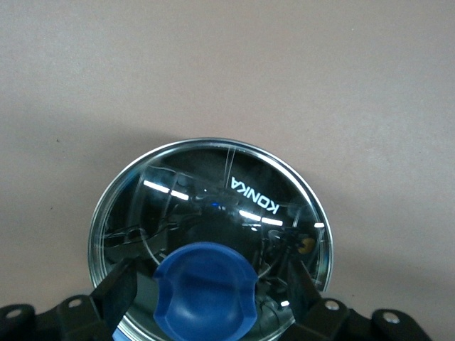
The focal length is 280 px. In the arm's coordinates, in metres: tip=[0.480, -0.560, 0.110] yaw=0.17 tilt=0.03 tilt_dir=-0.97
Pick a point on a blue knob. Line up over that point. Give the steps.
Blue knob: at (205, 290)
Going straight down, the gripper lands at: (212, 277)
Error right in the image ≈ -0.003 m
Error up in the image ≈ 0.000 m
Image right, in the arm's axes = (cos(yaw), sin(yaw)) = (cos(0.17), sin(0.17)) = (0.986, 0.169)
Image up, in the arm's axes = (-sin(yaw), cos(yaw)) = (-0.169, 0.986)
Move = error right × image right + error up × image up = -0.003 × (0.986, 0.169) + 0.000 × (-0.169, 0.986) = (-0.003, -0.001) m
Goal = tip + move = (0.480, -0.560) + (-0.003, -0.001) = (0.477, -0.561) m
Length of the move = √((-0.003)² + (-0.001)²) = 0.003 m
Lined up to begin with (within 0.02 m)? 0.003 < 0.02, so yes
